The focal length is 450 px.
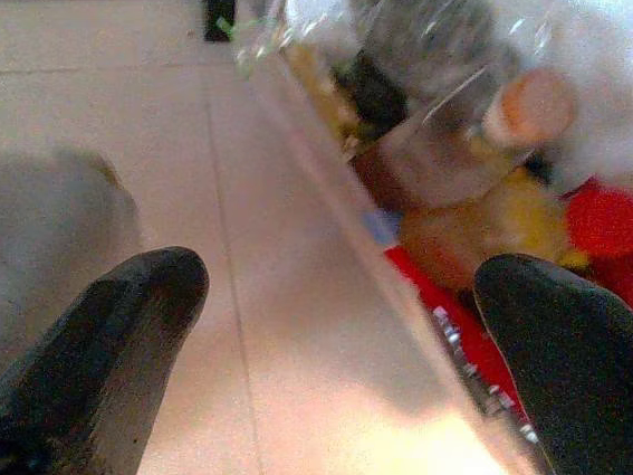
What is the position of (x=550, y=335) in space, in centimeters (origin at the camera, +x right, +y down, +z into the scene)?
(4.0, 1.7, 8.0)

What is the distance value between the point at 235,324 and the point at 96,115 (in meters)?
0.293

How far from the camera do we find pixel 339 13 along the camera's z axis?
1.032 feet

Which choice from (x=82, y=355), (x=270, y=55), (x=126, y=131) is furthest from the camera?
(x=126, y=131)

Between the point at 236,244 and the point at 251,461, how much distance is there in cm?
24.7

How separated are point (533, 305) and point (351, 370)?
0.490 meters

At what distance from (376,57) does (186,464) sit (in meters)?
0.459

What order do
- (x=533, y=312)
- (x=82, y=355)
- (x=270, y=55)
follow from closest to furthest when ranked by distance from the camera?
(x=82, y=355) → (x=533, y=312) → (x=270, y=55)

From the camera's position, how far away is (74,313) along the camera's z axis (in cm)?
6.7

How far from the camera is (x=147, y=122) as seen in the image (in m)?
0.528

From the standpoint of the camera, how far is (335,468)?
1.749 feet

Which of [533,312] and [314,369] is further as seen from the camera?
[314,369]

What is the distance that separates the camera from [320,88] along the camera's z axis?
33.6 cm

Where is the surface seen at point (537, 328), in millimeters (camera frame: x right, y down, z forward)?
(40, 16, 83)

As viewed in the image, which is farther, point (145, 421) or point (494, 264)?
point (494, 264)

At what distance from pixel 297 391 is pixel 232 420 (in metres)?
0.080

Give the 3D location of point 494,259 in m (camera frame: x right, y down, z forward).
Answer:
(0.039, 0.005, 0.101)

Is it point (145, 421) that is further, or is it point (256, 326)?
point (256, 326)

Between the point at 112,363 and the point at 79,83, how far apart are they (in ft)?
1.806

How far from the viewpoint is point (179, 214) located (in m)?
0.531

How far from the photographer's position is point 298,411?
21.00 inches

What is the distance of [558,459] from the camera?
0.078 metres

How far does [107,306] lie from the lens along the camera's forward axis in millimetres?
67
